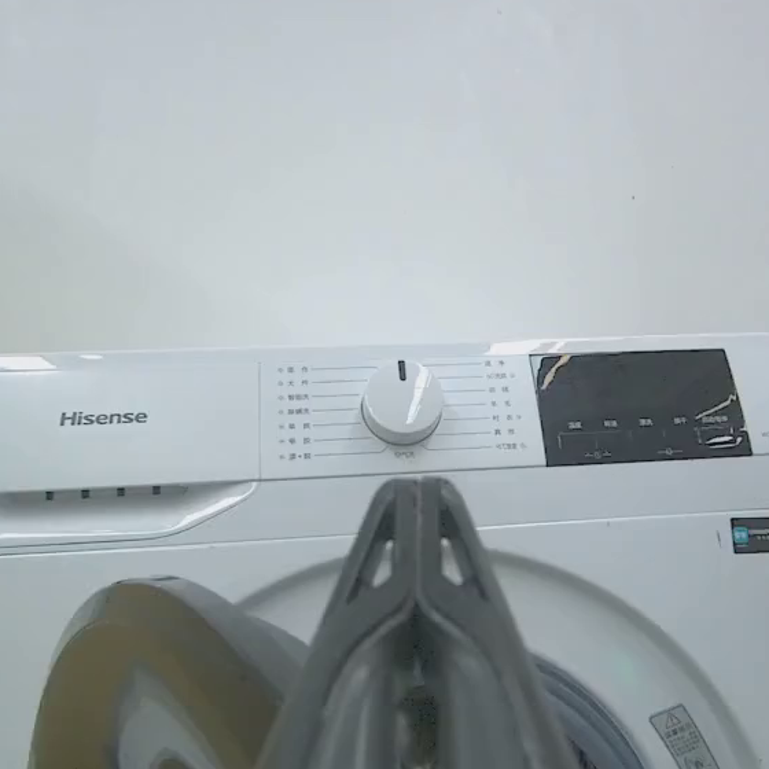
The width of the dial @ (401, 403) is 5.7 centimetres.
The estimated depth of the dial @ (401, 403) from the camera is 46.6 centimetres.
